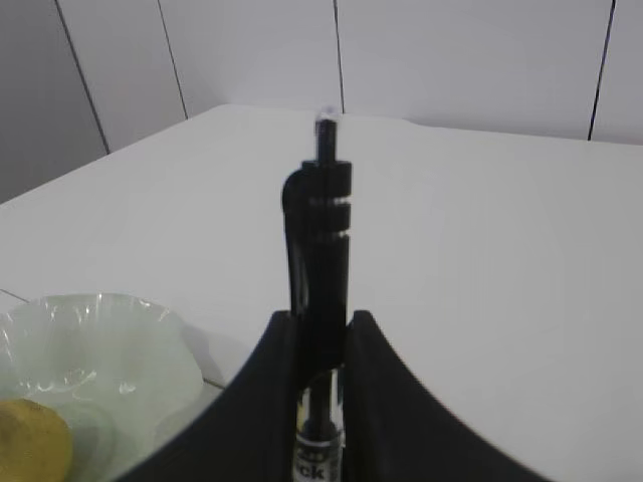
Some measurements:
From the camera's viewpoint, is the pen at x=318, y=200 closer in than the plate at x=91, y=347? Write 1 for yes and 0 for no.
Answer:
1
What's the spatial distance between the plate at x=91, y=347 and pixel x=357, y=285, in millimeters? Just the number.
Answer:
225
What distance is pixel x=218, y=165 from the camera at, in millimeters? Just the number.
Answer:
752
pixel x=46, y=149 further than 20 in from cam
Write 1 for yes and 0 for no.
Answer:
1
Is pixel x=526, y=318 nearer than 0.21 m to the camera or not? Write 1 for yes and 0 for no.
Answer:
0
